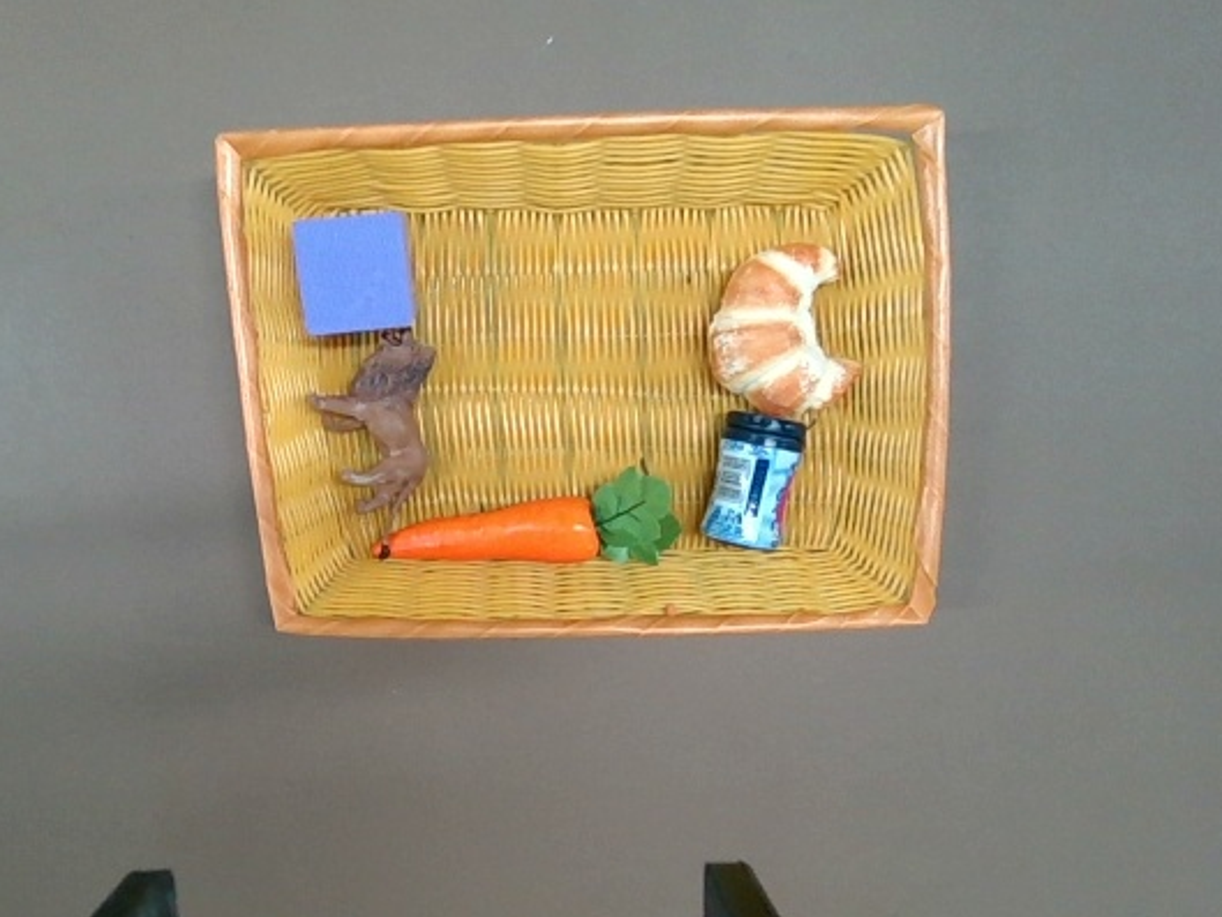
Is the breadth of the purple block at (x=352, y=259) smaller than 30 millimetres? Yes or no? no
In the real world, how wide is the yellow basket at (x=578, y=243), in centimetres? Something like 39.2 centimetres.
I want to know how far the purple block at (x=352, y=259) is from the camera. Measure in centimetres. Maybe 48.3 centimetres.
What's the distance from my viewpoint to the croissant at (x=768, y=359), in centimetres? 51.2 centimetres from the camera.
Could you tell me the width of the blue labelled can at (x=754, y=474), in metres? It measures about 0.043 metres.
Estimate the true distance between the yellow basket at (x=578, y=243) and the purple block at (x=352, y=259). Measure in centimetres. Somewhere around 14.3 centimetres.
